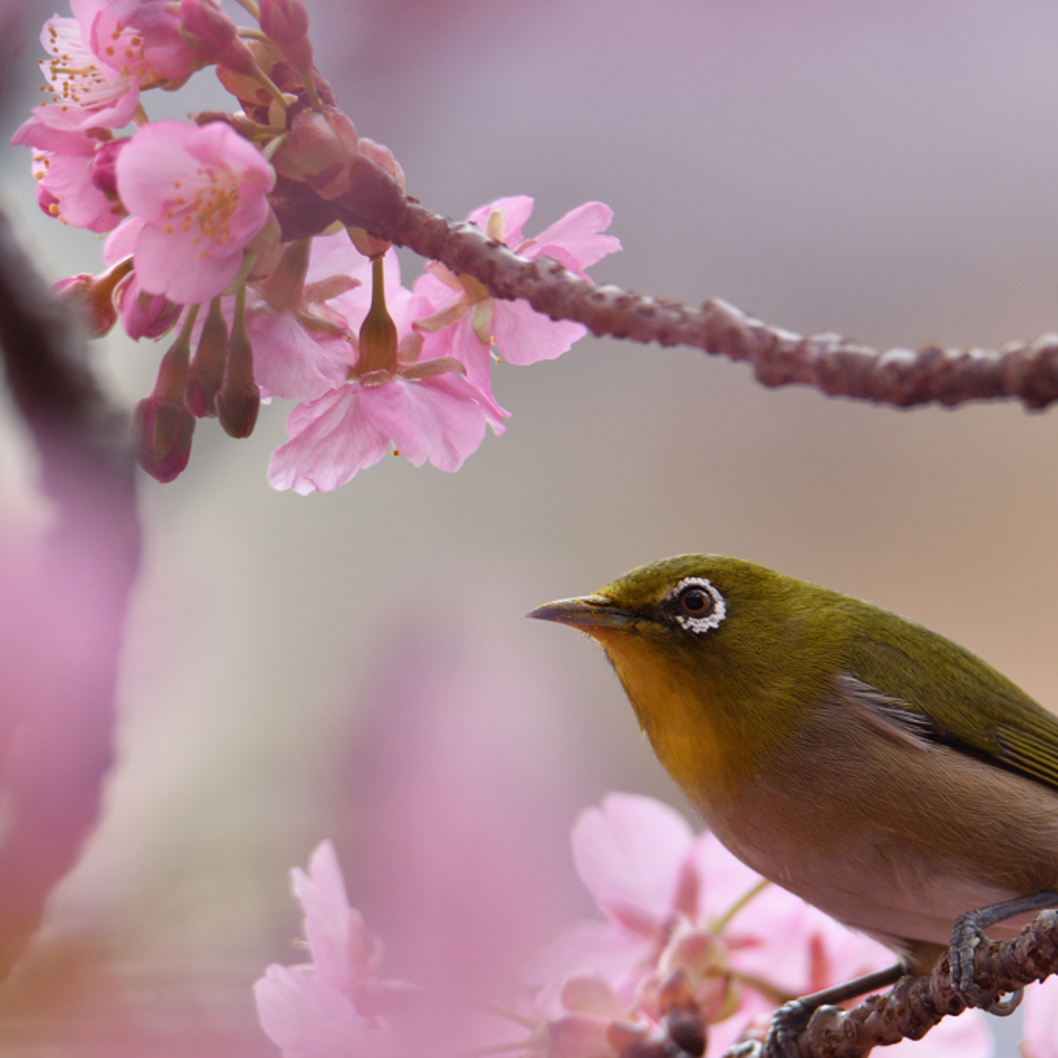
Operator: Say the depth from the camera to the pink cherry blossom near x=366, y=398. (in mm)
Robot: 198 mm
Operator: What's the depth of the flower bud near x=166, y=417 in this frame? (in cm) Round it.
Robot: 19 cm
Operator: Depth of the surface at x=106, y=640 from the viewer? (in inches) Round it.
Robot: 9 in
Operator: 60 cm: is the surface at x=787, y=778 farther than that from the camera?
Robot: No
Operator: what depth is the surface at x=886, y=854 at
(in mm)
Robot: 244 mm
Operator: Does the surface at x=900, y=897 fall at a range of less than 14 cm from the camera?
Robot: No
